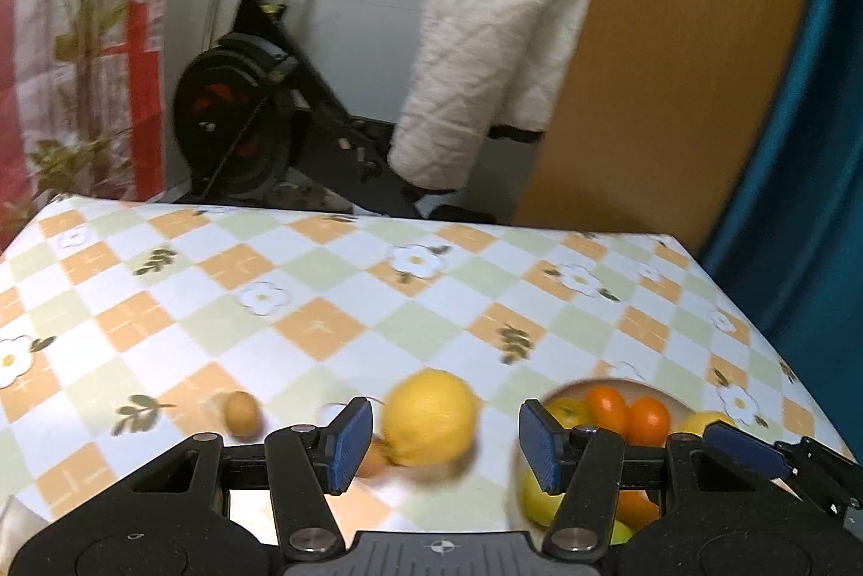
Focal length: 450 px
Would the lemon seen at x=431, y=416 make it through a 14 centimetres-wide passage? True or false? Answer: True.
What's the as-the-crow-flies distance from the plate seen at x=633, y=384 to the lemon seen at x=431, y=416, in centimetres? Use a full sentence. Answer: The direct distance between the plate seen at x=633, y=384 and the lemon seen at x=431, y=416 works out to 17.4 centimetres.
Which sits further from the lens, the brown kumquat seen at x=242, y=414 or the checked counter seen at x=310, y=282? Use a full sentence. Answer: Measured from the camera, the farther of the checked counter seen at x=310, y=282 and the brown kumquat seen at x=242, y=414 is the checked counter.
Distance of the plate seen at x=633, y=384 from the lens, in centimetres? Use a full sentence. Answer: The camera sees the plate seen at x=633, y=384 at a depth of 32.2 centimetres.
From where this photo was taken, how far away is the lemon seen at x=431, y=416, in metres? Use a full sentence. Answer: Measured from the camera, the lemon seen at x=431, y=416 is 0.241 metres away.
